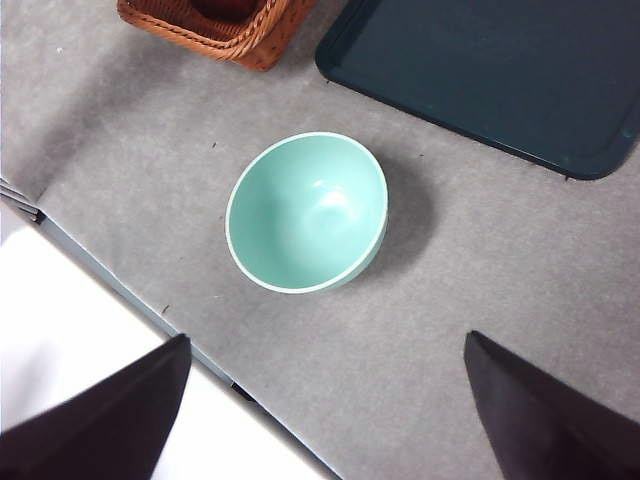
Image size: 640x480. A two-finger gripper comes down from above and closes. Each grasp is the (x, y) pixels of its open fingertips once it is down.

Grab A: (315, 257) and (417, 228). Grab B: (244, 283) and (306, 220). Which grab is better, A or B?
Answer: B

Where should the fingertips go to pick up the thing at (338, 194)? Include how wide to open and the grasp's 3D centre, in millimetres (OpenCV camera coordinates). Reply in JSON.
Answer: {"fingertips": [[330, 212], [403, 277]], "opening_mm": 74, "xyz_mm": [26, 3, 311]}

